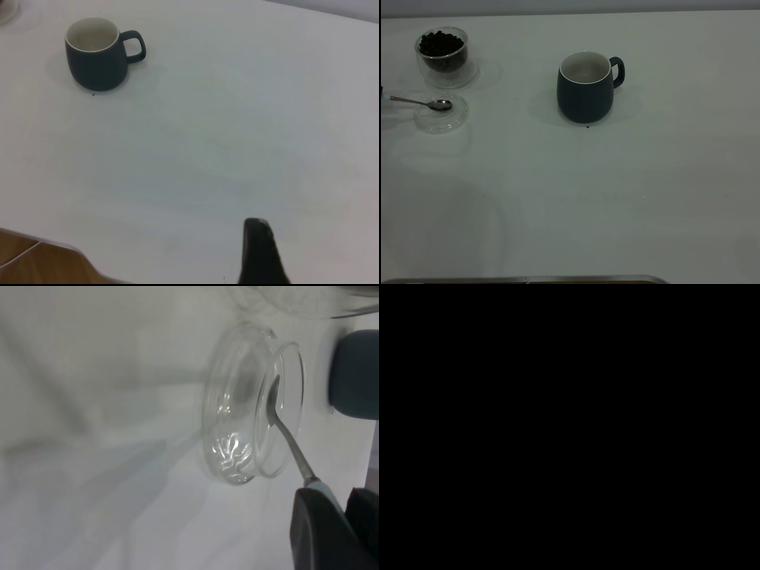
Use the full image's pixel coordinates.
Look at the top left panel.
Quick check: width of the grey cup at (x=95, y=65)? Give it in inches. 4 in.
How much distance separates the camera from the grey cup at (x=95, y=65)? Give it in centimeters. 54 cm.
